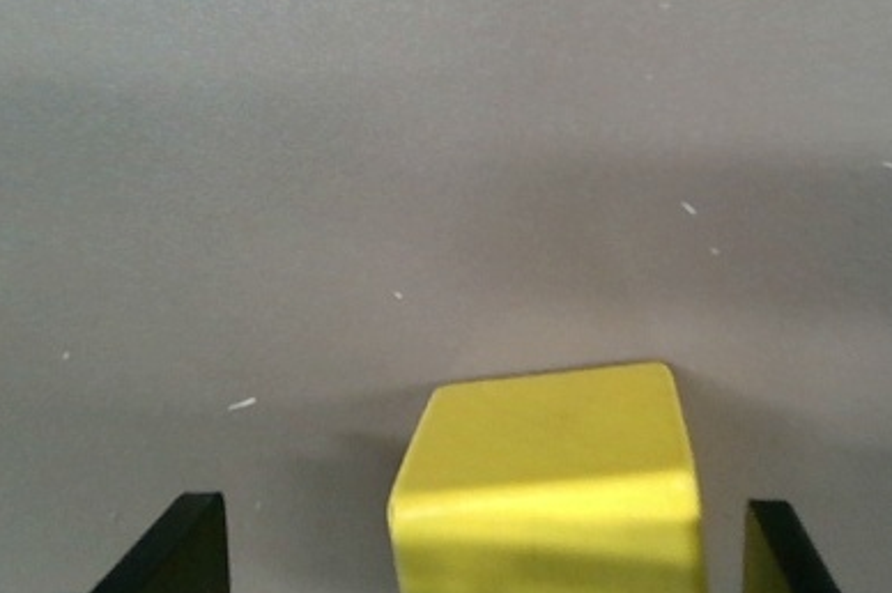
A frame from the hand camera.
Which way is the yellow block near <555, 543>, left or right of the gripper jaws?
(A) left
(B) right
B
